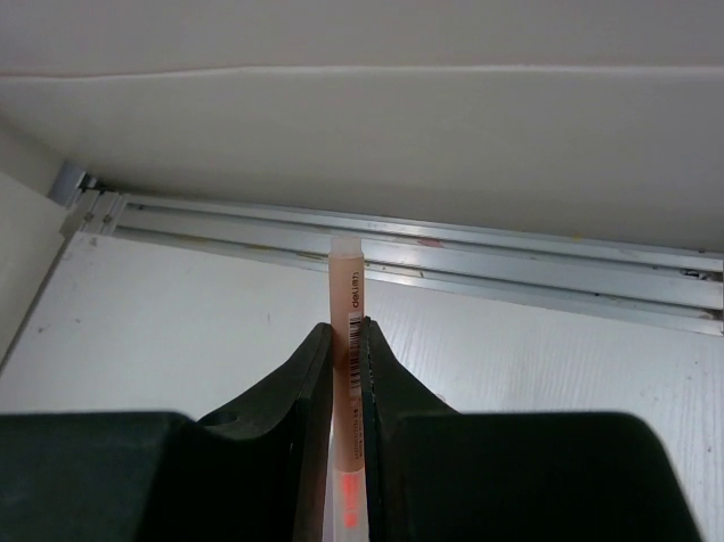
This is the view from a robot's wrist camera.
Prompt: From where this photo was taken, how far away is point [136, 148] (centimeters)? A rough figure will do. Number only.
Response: 43

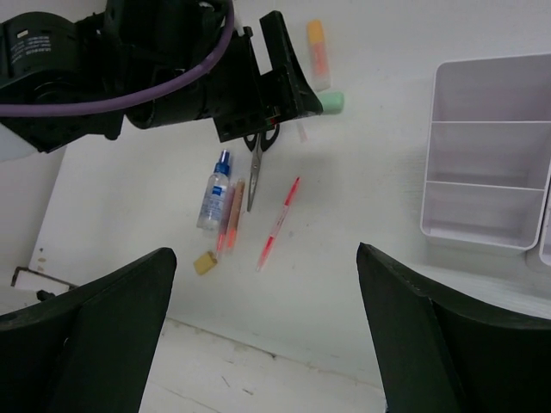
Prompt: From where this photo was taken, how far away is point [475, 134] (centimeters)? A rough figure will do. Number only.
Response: 31

